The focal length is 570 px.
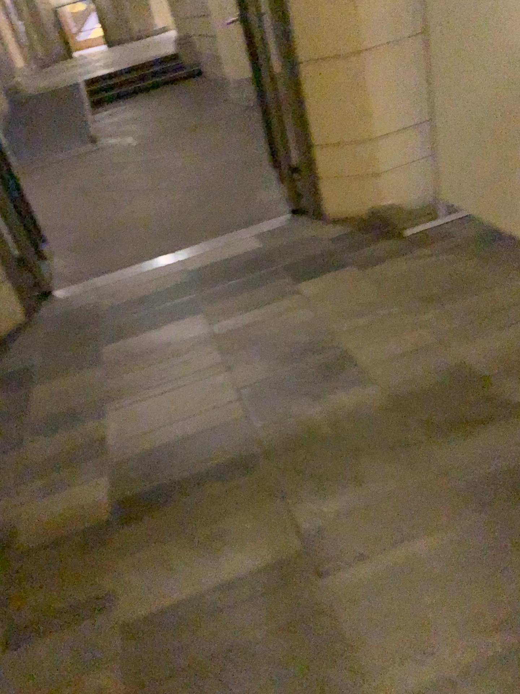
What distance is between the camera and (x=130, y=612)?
4.72 ft

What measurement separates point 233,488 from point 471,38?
184 cm

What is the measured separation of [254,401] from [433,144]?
152cm

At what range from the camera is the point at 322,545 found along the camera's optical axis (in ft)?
4.86

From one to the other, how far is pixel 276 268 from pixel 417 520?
1.71 metres

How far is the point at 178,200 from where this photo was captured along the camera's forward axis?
432 centimetres

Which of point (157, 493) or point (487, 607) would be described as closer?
point (487, 607)

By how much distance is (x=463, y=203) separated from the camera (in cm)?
258

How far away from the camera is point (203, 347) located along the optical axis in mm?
2451

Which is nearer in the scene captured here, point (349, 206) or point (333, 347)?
point (333, 347)

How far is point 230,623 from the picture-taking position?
4.43 feet

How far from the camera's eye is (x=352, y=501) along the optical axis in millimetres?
1576

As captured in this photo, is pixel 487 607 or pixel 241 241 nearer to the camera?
pixel 487 607

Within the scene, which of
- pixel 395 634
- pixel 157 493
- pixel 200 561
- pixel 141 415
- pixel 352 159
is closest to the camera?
pixel 395 634

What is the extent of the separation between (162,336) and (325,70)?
1546 millimetres

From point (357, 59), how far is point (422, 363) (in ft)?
5.38

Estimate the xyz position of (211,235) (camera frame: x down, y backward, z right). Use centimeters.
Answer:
(-64, -357, -29)

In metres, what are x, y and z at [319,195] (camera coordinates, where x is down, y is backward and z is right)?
(-0.82, -3.27, 0.35)

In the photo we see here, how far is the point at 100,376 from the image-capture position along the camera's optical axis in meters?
2.44

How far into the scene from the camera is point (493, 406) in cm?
173

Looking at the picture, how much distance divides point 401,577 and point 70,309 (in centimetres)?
234

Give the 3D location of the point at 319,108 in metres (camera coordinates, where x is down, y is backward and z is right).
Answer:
(-1.20, -2.99, 0.32)

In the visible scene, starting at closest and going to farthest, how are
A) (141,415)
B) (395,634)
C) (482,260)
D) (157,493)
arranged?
(395,634), (157,493), (141,415), (482,260)
